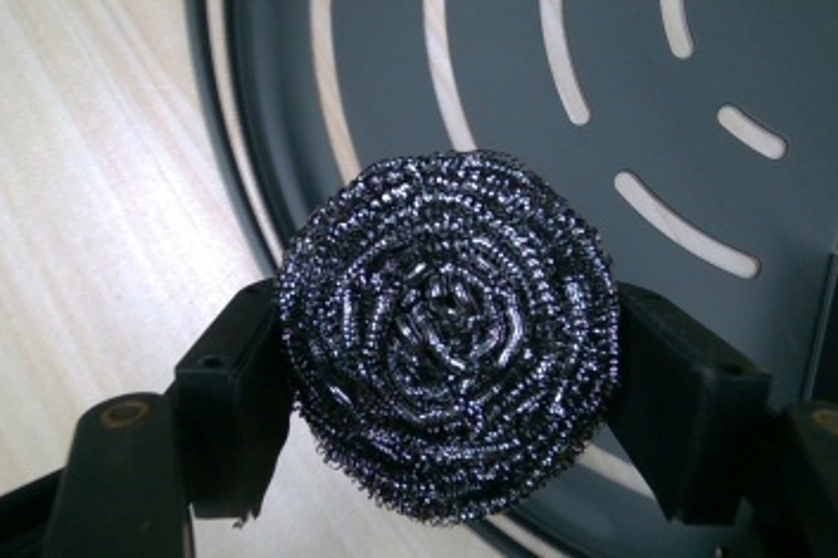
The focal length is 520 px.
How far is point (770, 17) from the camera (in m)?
0.172
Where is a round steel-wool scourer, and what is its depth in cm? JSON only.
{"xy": [447, 290], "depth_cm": 7.0}
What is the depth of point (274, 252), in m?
0.184
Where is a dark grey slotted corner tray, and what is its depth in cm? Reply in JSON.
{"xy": [784, 62], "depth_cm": 17.1}
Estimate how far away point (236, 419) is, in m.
0.066
